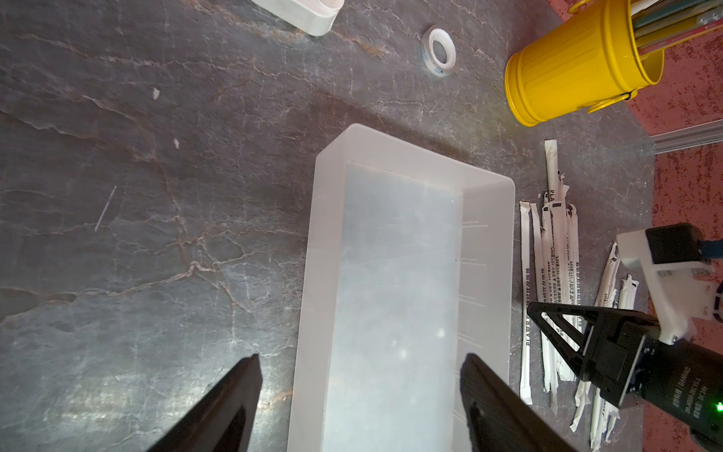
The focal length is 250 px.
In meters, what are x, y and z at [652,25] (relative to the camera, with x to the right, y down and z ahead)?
(0.259, -0.164, 0.222)

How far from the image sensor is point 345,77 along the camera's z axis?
219mm

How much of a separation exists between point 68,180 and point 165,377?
4.61 inches

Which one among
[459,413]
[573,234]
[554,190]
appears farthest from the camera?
[573,234]

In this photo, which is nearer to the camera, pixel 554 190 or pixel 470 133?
pixel 470 133

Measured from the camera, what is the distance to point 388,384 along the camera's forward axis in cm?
22.0

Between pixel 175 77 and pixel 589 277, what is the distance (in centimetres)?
59.5

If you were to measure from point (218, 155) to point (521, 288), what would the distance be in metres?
0.37

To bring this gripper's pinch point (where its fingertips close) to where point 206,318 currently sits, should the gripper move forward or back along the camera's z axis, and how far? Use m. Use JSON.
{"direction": "forward", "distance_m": 0.069}

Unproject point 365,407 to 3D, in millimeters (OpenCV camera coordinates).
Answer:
(5, 142, 209)

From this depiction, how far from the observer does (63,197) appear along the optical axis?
13.5cm

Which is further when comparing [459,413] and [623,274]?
[623,274]

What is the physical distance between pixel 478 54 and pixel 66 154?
0.38 m

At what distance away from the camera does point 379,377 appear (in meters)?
0.22

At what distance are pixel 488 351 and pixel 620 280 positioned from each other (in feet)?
1.51

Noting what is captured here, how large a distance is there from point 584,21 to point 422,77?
17.0 centimetres

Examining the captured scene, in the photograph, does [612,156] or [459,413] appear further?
[612,156]

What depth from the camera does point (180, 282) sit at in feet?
0.52

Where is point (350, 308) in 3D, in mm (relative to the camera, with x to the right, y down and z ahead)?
(-6, 65, 208)

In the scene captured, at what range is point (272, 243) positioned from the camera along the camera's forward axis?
0.606 feet

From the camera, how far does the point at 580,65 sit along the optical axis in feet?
0.86

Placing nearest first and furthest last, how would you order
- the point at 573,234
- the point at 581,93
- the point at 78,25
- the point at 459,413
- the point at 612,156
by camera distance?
the point at 78,25 < the point at 459,413 < the point at 581,93 < the point at 573,234 < the point at 612,156

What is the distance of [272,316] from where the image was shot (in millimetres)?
183

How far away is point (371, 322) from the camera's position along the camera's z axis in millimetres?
216

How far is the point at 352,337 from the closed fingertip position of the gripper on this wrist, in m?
0.12

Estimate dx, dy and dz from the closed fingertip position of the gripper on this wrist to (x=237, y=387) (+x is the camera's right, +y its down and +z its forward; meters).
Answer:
(-0.037, -0.003, -0.017)

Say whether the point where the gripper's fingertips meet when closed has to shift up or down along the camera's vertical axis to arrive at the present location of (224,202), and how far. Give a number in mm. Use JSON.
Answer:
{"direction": "up", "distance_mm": 64}
